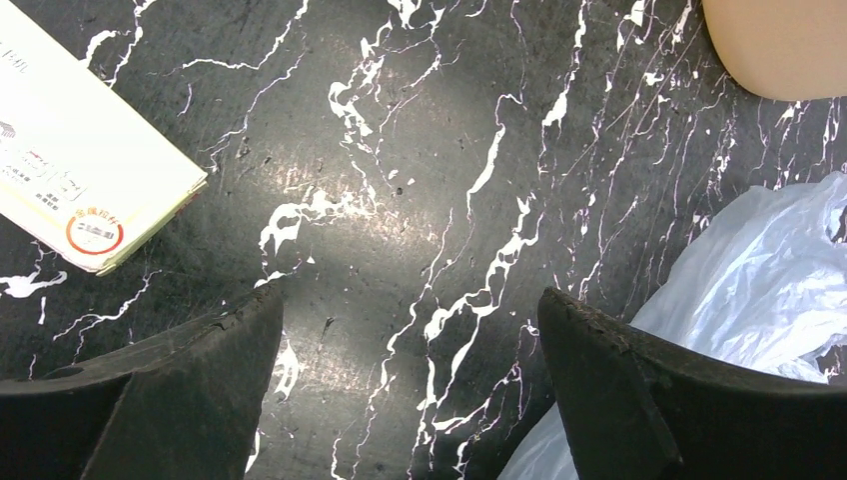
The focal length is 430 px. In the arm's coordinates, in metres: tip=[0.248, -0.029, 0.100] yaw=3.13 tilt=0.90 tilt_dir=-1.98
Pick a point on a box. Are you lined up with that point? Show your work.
Box: at (98, 180)
Where the gripper would land if lowered vertically: (336, 267)
Offset right in the image ≈ -0.097 m
Offset up in the image ≈ 0.040 m
Image right, in the arm's axes = (cos(yaw), sin(yaw)) = (cos(3.13), sin(3.13)) = (-1.000, 0.012)
Image up, in the arm's axes = (-sin(yaw), cos(yaw)) = (-0.012, -1.000)
Move = offset right × image right + offset up × image up = -0.097 × (-1.000, 0.012) + 0.040 × (-0.012, -1.000) = (0.097, -0.041) m
Goal = tip + move = (0.248, -0.029) + (0.097, -0.041) = (0.345, -0.070) m
Length of the move = √(0.097² + (-0.041)²) = 0.105 m
Lined up (within 0.02 m)? 0.105 ≥ 0.02, so no
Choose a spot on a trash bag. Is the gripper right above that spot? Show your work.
Trash bag: at (748, 305)
Where the gripper would land if lowered vertically: (336, 267)
Offset right in the image ≈ 0.276 m
Offset up in the image ≈ -0.034 m
Image right, in the arm's axes = (cos(yaw), sin(yaw)) = (cos(3.13), sin(3.13)) = (-1.000, 0.012)
Image up, in the arm's axes = (-sin(yaw), cos(yaw)) = (-0.012, -1.000)
Move = offset right × image right + offset up × image up = 0.276 × (-1.000, 0.012) + (-0.034) × (-0.012, -1.000) = (-0.276, 0.037) m
Goal = tip + move = (0.248, -0.029) + (-0.276, 0.037) = (-0.028, 0.008) m
Length of the move = √((-0.276)² + 0.037²) = 0.278 m
Lined up (within 0.02 m)? 0.278 ≥ 0.02, so no
